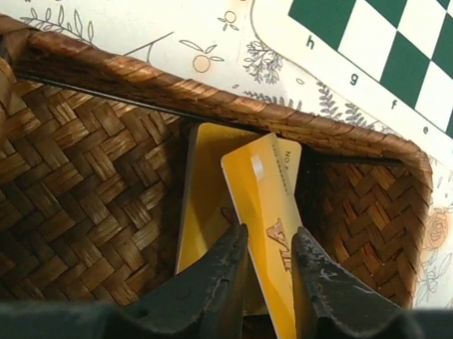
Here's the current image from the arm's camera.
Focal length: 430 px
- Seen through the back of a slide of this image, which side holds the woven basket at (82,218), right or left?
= right
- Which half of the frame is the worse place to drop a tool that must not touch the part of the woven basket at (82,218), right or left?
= left
